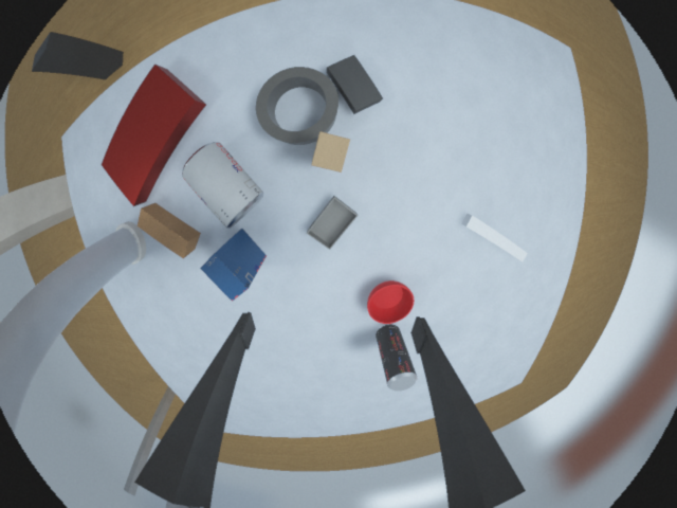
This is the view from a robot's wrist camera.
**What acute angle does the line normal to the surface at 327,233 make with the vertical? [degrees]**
around 1°

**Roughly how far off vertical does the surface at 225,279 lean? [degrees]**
around 90°

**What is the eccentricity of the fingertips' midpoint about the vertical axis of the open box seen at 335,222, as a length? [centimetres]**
around 0.3 cm

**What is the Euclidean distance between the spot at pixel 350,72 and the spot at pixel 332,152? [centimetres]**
around 15.7 cm

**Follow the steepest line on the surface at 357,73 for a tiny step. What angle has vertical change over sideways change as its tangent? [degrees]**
around 0°

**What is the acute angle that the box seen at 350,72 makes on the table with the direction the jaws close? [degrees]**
around 58°

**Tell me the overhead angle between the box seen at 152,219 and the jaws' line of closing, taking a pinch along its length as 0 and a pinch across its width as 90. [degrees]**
around 32°

